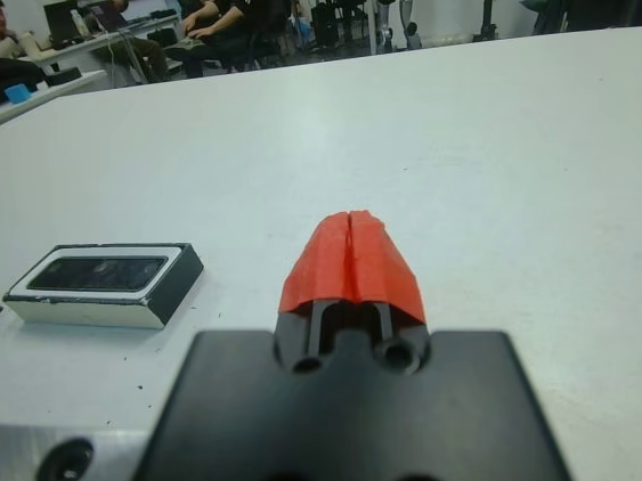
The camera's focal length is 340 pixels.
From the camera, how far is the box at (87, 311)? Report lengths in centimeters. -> 18.4
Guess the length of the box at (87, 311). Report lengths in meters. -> 0.108
